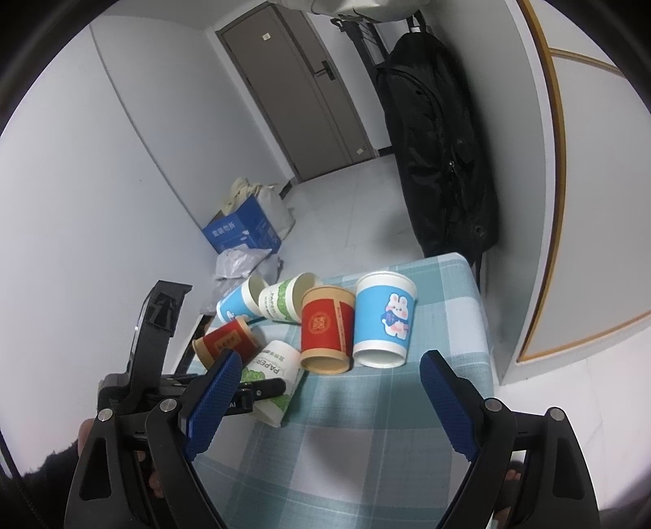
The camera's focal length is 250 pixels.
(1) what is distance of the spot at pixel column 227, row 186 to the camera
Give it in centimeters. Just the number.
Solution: 155.3
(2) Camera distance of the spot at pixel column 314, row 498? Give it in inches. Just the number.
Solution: 6.4
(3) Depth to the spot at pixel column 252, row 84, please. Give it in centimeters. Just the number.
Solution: 175.6
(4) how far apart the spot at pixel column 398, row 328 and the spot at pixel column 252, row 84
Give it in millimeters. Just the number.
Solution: 2599
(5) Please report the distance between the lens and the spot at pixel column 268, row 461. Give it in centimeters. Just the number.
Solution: 20.7
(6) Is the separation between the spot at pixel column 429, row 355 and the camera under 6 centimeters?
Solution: No
